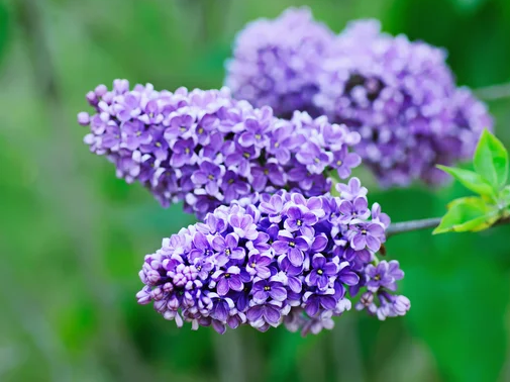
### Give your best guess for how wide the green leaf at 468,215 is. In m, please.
0.014m

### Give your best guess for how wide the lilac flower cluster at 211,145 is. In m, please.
0.055m

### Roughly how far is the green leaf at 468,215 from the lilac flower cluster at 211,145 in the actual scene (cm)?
11.2cm

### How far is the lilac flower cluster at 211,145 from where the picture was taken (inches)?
18.6in

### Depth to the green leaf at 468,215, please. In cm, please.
46.5cm

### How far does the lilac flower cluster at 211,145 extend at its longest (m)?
0.120m

